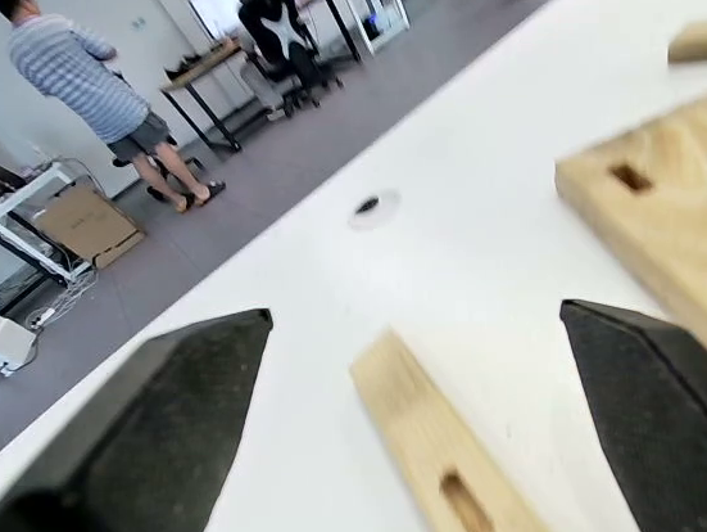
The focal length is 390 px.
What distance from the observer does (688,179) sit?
20.8 centimetres

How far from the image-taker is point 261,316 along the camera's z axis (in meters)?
0.097

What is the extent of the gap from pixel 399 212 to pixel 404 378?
0.671 feet

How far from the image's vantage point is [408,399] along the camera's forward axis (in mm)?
202

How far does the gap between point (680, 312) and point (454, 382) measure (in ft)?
0.377

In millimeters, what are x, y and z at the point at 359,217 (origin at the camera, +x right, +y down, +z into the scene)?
(8, -50, 411)

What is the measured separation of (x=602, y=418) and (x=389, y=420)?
137 millimetres

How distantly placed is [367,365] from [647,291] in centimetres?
16.1

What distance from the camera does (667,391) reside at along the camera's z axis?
55 millimetres

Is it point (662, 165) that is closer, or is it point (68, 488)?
point (68, 488)

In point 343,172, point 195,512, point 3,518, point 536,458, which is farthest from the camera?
point 343,172

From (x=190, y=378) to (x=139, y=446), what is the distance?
1.4 cm

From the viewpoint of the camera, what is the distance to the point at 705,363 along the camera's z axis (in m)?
0.055

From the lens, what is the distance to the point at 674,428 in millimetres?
54

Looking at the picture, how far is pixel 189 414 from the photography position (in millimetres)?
65

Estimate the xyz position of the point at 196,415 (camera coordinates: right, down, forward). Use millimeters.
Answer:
(-27, 26, 67)

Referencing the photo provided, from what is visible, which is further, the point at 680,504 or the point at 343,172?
the point at 343,172

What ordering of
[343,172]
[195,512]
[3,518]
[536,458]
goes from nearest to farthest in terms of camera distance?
[3,518] → [195,512] → [536,458] → [343,172]

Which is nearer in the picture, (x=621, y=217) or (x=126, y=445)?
(x=126, y=445)

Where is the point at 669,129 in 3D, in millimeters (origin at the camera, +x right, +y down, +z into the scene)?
(203, -88, 242)

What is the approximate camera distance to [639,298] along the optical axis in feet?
0.634

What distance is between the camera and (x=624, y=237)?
0.678 feet
